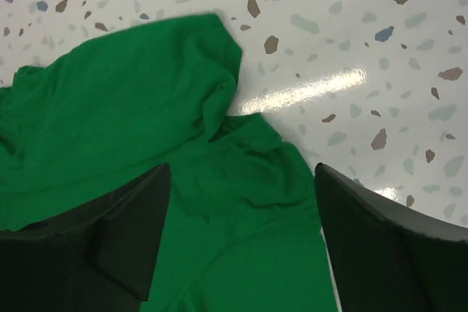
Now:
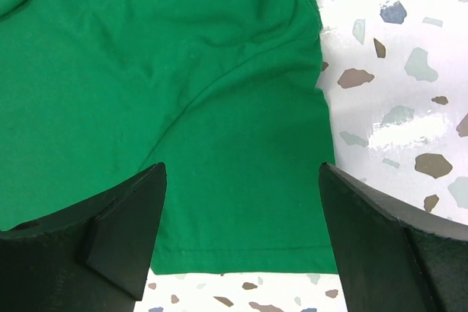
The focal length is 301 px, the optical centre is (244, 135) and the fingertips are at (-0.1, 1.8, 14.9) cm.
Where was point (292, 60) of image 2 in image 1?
[306, 220]
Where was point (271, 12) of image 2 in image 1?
[293, 192]
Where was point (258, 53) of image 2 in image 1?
[284, 215]
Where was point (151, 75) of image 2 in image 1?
[208, 221]
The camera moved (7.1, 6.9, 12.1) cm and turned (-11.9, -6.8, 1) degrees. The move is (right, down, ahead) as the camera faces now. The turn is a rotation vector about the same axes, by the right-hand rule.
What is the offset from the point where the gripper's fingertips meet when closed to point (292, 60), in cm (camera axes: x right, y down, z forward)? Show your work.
Match in image 1: (306, 220)
Lens distortion: small
Without the rotation = (306, 220) rotated by (11.9, 6.8, -1) degrees = (342, 156)
Shift in y = 156 - 60 = 96 px
Pixels from centre = 156 - 135 = 21 px
Depth = (focal length * move down - pixels from centre * move ahead) / shift = (301 * 6.9 - 21 * 12.1) / 96 = (2076.9 - 254.1) / 96 = 1822.8 / 96 = 19.0 cm
Right of the camera = (x - centre x) * depth / focal length = (292 - 244) * 19.0 / 301 = 3.0 cm
Down from the camera = (y - centre y) * depth / focal length = (60 - 135) * 19.0 / 301 = -4.7 cm
From the fingertips = (right, down, depth) - fingertips = (3.0, -4.7, 19.0) - (-0.1, 1.8, 14.9) = (3.1, -6.5, 4.1) cm
Between the fingers? no
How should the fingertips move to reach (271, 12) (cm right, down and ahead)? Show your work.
Match in image 1: (293, 192)
Lens distortion: small
Without the rotation = (293, 192) rotated by (11.9, 6.8, -1) degrees = (330, 128)
Shift in y = 128 - 12 = 116 px
Pixels from centre = 128 - 135 = -7 px
Depth = (focal length * move down - pixels from centre * move ahead) / shift = (301 * 6.9 - (-7) * 12.1) / 116 = (2076.9 - (-84.7)) / 116 = 2161.6 / 116 = 18.6 cm
Right of the camera = (x - centre x) * depth / focal length = (271 - 244) * 18.6 / 301 = 1.7 cm
Down from the camera = (y - centre y) * depth / focal length = (12 - 135) * 18.6 / 301 = -7.6 cm
From the fingertips = (right, down, depth) - fingertips = (1.7, -7.6, 18.6) - (-0.1, 1.8, 14.9) = (1.8, -9.4, 3.7) cm
Between the fingers? no
